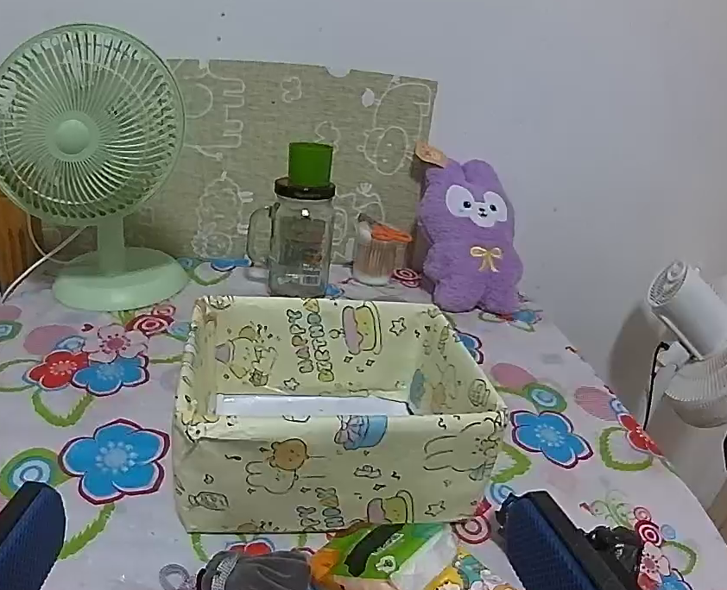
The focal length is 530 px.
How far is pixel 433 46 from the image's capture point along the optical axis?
27.14 inches

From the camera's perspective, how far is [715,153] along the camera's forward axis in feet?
2.74

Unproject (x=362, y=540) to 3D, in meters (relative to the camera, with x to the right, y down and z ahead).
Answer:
(0.002, 0.139, 0.281)

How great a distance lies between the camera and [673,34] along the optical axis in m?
0.73

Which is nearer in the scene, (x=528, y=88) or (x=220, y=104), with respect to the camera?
(x=220, y=104)

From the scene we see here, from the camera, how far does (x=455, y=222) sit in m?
0.69

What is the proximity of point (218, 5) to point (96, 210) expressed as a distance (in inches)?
13.12

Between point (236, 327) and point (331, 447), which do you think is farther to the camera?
point (236, 327)

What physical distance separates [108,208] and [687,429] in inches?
51.75

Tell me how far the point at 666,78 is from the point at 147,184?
840 millimetres

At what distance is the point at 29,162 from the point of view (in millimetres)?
438

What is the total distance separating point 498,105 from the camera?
2.427 ft

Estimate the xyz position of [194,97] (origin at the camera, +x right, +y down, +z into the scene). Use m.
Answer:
(-0.220, -0.272, 0.661)

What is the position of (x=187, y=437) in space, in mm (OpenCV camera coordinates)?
(-91, 75, 260)

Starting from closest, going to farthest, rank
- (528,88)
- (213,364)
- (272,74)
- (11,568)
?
(11,568)
(213,364)
(272,74)
(528,88)

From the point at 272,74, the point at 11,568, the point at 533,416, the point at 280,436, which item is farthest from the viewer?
the point at 272,74

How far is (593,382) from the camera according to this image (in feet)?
1.84

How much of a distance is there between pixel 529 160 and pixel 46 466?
750 millimetres

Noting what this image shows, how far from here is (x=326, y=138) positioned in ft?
2.36

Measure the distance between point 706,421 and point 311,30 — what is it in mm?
848

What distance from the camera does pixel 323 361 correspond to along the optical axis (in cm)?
43.1

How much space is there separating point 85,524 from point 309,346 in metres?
0.22

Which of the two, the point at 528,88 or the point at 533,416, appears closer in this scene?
the point at 533,416
